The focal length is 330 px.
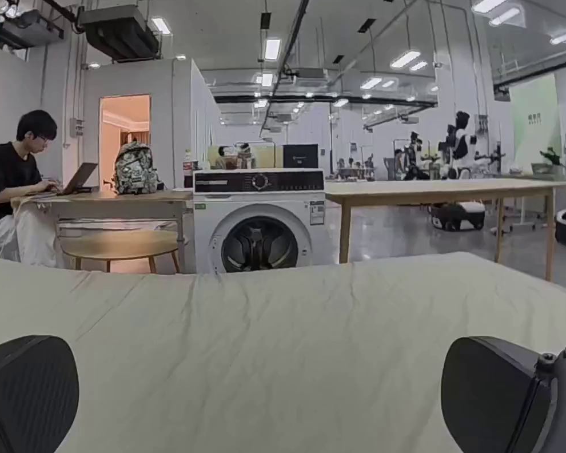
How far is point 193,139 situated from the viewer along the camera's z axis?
247.27 inches

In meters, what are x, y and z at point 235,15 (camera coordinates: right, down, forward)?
(-1.164, -5.432, 7.133)

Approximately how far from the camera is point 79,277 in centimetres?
77.3

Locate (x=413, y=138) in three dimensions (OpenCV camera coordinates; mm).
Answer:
(2760, -1765, 6330)

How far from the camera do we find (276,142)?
323.50 inches

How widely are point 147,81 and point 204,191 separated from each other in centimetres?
561.7

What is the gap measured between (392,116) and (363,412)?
826.4 centimetres

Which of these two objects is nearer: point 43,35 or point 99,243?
point 99,243

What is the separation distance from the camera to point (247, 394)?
39.7 centimetres

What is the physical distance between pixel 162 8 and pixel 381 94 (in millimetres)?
6099

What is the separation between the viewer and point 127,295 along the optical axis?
69.6cm

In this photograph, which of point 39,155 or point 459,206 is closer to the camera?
point 459,206

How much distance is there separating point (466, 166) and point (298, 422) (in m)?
4.34

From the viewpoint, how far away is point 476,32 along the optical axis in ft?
17.45

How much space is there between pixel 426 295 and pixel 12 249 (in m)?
1.86

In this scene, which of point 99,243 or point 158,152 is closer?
point 99,243

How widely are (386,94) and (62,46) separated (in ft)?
25.51

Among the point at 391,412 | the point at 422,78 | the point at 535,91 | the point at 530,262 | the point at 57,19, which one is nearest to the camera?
the point at 391,412

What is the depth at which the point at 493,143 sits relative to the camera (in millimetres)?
5658

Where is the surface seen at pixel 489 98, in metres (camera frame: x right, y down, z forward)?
(4.349, -2.469, 5.549)

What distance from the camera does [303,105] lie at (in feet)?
26.44

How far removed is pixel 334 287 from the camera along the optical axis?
2.529 feet

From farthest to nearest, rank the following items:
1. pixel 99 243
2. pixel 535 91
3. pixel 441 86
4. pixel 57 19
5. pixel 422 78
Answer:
pixel 422 78 → pixel 441 86 → pixel 57 19 → pixel 535 91 → pixel 99 243
